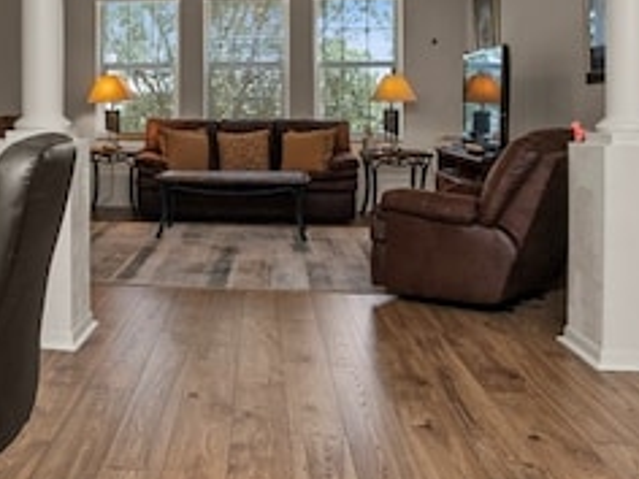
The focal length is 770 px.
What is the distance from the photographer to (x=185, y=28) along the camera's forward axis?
8.08 meters

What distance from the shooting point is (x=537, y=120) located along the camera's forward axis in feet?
19.9

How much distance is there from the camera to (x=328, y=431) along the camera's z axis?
8.70 ft

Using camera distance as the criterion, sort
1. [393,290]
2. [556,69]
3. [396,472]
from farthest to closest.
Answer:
[556,69] > [393,290] > [396,472]

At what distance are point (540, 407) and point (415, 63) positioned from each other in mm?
5868

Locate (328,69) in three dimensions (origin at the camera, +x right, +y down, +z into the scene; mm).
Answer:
(77, -1855, 8338)

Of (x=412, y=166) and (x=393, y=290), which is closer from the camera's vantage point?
(x=393, y=290)

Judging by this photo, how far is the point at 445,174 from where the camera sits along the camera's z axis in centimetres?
665

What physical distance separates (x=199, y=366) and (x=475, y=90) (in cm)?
399

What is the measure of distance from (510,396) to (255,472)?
115 cm

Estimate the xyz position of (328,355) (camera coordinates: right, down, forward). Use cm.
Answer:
(1, 46, 341)

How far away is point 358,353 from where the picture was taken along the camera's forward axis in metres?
3.47

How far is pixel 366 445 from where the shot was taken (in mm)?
2571

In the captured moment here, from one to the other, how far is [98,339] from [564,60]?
3.72m

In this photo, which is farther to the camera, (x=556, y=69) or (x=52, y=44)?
(x=556, y=69)

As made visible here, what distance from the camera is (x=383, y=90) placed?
7.59 meters

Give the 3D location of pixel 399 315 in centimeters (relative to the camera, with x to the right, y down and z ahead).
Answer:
(36, 35, 411)

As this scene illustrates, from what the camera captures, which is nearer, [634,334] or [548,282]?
[634,334]

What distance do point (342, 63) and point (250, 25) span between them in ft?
3.51

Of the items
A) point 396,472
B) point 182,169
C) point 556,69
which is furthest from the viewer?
point 182,169

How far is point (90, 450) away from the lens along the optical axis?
236cm

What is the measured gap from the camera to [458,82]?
8.29 m

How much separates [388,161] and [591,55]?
2.87 meters
